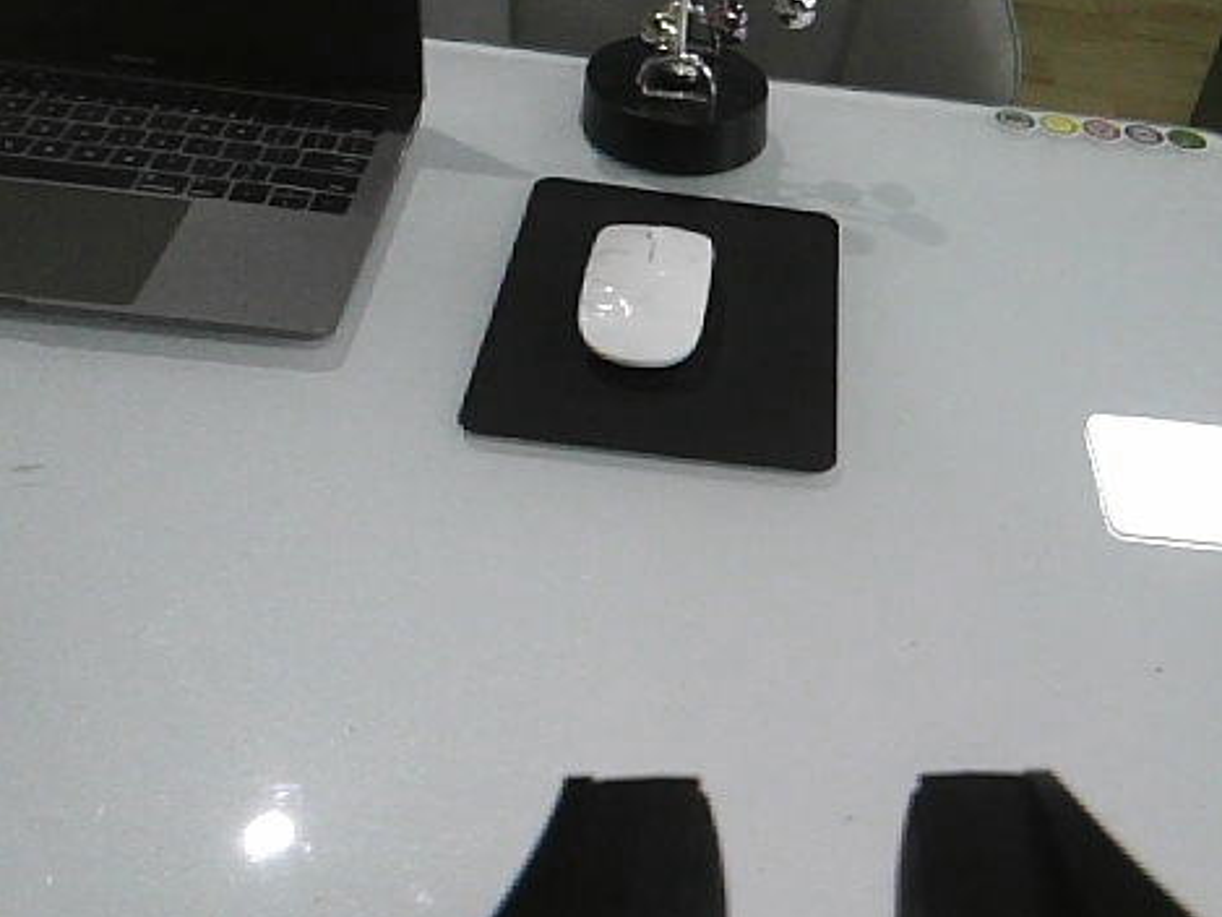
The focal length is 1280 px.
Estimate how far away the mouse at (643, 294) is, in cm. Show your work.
True size ≈ 5.8 cm
Edge pixels: (581, 283), (704, 306)
Size in the image = √((704 − 581)² + (306 − 283)²) = 125 px
Distance = focal length × true size / size in the image = 1280 × 5.8 / 125 = 59.4 cm
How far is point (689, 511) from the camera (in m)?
0.529
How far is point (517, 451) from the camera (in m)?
0.541
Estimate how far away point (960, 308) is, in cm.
65.6
